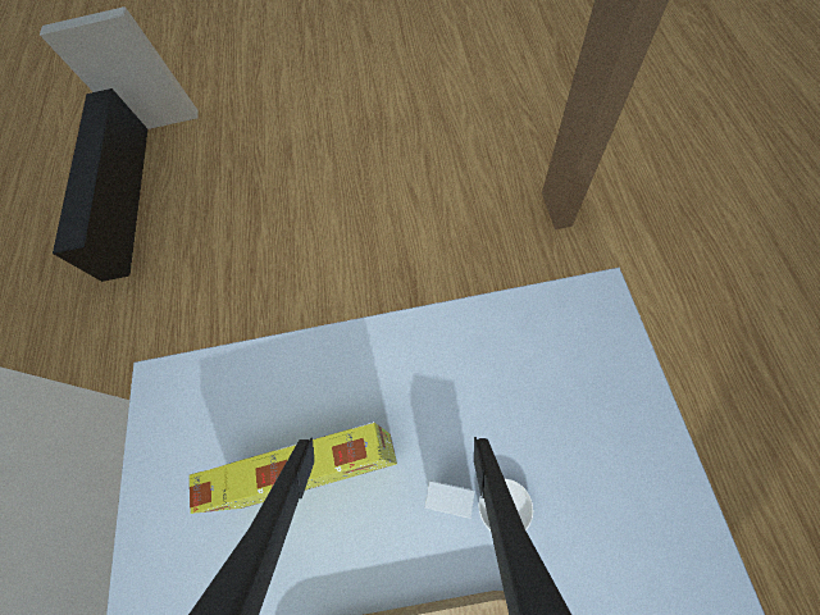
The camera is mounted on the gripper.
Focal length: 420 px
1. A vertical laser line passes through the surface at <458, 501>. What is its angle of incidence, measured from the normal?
0°
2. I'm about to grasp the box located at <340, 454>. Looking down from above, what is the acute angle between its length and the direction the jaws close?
14°
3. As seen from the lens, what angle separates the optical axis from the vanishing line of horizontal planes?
66°
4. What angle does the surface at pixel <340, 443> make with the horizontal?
0°
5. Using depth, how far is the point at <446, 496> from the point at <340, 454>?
11cm
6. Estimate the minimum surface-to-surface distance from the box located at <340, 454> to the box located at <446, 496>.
5cm
